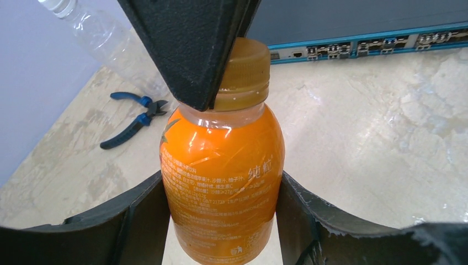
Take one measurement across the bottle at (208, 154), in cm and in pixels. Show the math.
Physical size ≈ 5.6 cm
Edge pixels: (161, 161), (283, 145)
Size in pixels = √((283 − 161)² + (161 − 145)²) = 123 px
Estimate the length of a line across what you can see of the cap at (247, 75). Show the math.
Physical size ≈ 2.7 cm
Edge pixels: (237, 109), (259, 42)
Size in pixels = √((259 − 237)² + (109 − 42)²) = 71 px
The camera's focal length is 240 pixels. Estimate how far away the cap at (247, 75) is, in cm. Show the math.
Depth = focal length × physical size ÷ size in pixels = 240 × 2.7 ÷ 71 = 9.1 cm
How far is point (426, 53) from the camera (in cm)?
30.9
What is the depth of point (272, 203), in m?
0.119
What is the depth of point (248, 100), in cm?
8.9
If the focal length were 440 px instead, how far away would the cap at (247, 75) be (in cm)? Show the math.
Depth = focal length × physical size ÷ size in pixels = 440 × 2.7 ÷ 71 = 16.7 cm
